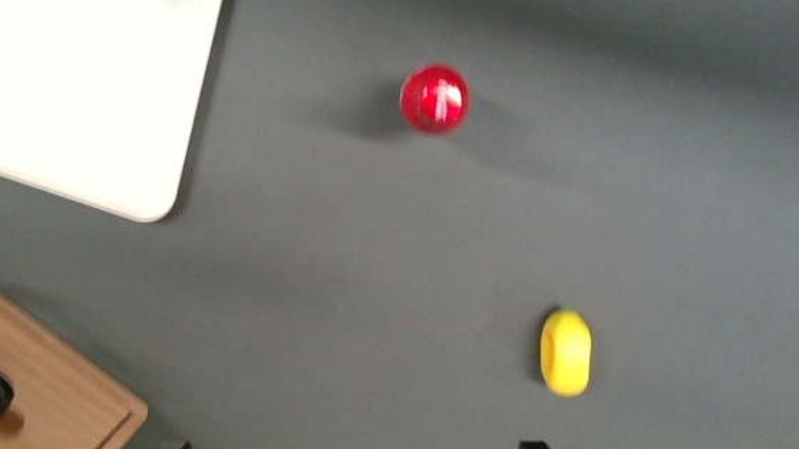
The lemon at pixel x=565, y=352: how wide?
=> 49 millimeters
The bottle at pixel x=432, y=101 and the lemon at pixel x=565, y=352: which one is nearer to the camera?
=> the bottle
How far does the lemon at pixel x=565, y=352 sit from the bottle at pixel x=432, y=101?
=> 294 millimeters
